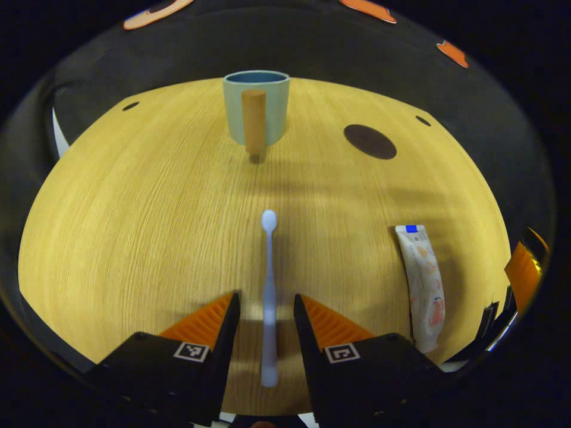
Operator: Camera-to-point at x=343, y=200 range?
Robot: 8.1 inches
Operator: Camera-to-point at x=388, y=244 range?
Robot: 7.2 inches
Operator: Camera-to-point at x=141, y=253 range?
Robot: 5.8 inches
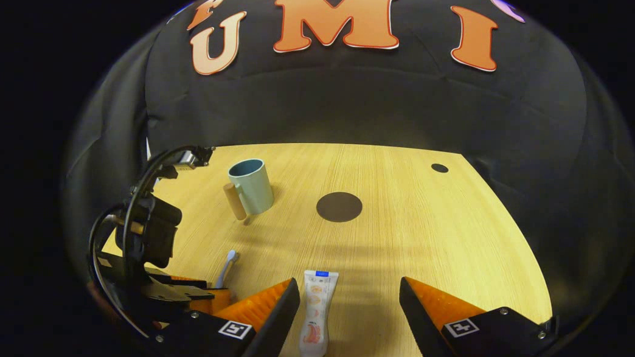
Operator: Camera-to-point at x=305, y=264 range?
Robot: 10.1 inches
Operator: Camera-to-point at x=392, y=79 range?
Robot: 18.1 inches
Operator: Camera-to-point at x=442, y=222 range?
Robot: 11.7 inches
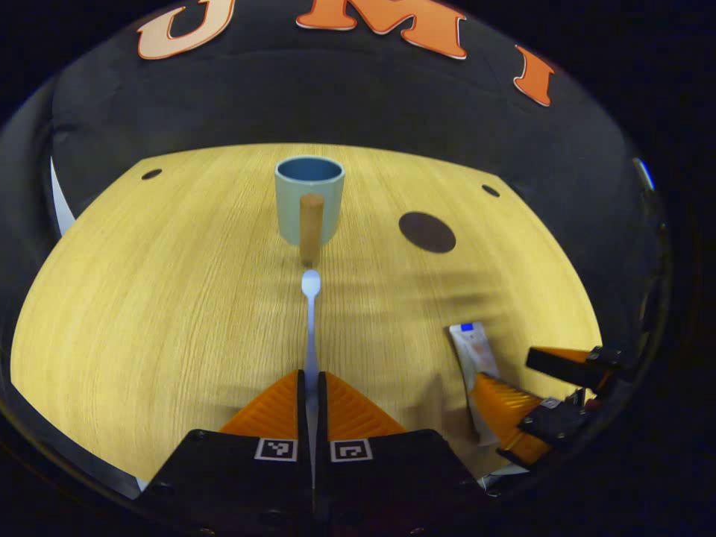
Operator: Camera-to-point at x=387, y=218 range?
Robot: 14.2 inches
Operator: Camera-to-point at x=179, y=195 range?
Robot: 12.7 inches
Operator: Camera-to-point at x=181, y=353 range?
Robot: 6.8 inches
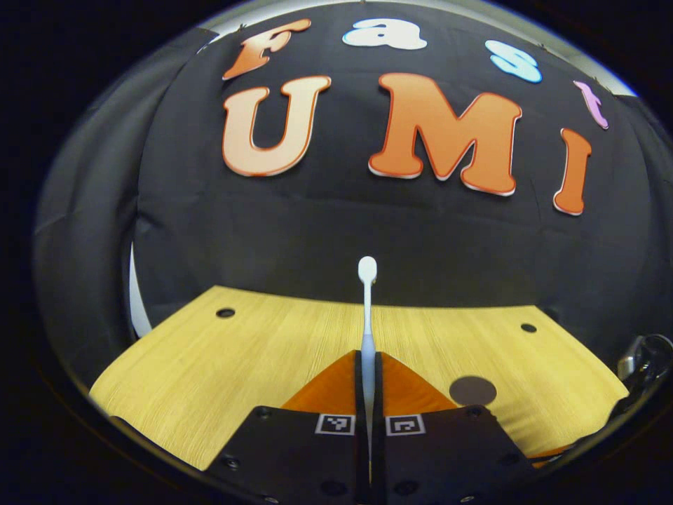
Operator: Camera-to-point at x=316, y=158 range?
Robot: 18.7 inches
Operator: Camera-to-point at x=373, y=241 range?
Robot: 20.9 inches
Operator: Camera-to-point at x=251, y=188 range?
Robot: 20.6 inches
